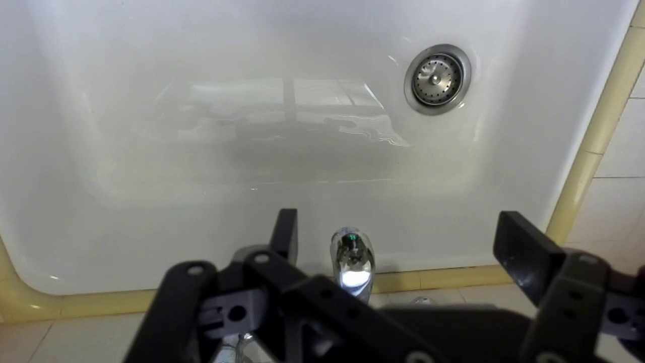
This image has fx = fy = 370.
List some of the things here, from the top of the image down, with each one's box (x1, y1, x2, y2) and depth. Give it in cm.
white sink: [0, 0, 637, 294], 55.6 cm
metal sink strainer: [405, 44, 471, 115], 59.1 cm
chrome faucet: [330, 227, 375, 303], 24.3 cm

